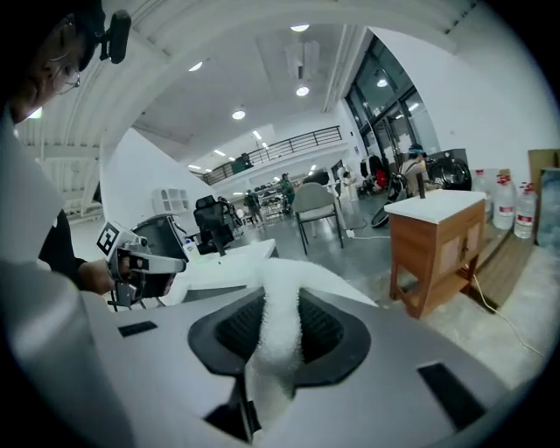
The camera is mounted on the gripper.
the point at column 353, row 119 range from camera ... 4.44 m
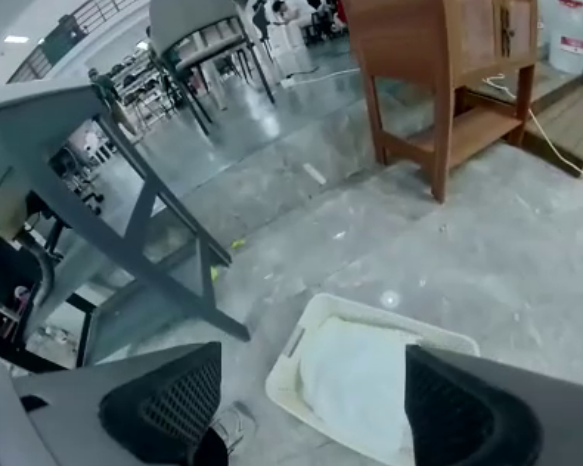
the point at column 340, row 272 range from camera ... 0.67 m
